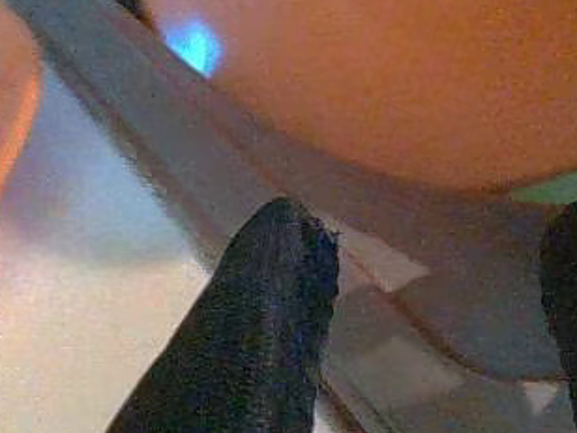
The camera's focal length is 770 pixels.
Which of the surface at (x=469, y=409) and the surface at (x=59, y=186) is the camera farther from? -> surface at (x=59, y=186)
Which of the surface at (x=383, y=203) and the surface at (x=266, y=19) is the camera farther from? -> surface at (x=266, y=19)
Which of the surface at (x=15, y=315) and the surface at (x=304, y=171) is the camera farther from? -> surface at (x=304, y=171)
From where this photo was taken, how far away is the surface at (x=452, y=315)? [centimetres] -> 14.7
